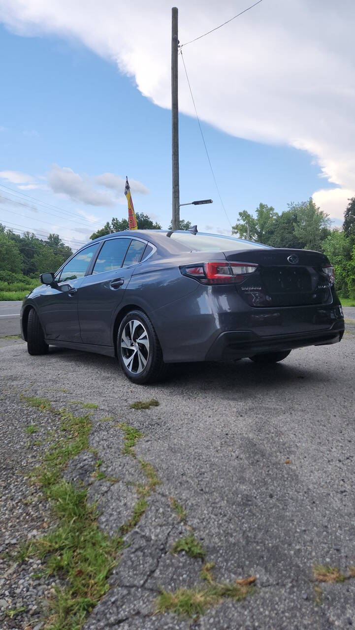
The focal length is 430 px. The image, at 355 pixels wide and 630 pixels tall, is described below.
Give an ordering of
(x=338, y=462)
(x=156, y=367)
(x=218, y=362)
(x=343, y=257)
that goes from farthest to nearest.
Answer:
(x=343, y=257) > (x=218, y=362) > (x=156, y=367) > (x=338, y=462)

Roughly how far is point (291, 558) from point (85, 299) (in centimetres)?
375

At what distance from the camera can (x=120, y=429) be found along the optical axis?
2658 mm

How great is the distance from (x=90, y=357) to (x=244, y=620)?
459cm

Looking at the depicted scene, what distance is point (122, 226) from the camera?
75.1 metres

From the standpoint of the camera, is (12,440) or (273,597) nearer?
(273,597)

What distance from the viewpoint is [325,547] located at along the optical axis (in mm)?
1537

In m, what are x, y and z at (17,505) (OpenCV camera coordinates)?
(-0.70, 0.84, 1.89)

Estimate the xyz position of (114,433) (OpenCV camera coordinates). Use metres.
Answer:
(-0.38, 0.71, 2.59)

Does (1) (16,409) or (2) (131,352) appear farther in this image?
(2) (131,352)

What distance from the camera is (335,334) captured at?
392cm

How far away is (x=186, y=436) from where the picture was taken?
2.55m

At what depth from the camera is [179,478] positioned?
79.4 inches

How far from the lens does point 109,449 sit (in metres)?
2.36

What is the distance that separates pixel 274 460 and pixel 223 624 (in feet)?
3.44

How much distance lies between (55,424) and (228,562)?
167 centimetres

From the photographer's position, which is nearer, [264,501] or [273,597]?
[273,597]

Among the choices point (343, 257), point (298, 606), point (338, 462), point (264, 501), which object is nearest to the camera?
point (298, 606)

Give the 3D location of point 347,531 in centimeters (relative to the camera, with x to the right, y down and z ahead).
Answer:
(64, 82, 163)

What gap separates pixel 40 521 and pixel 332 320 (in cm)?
298

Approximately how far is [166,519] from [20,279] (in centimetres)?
7276

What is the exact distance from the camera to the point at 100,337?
4.56 meters

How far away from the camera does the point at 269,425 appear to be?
2.72m
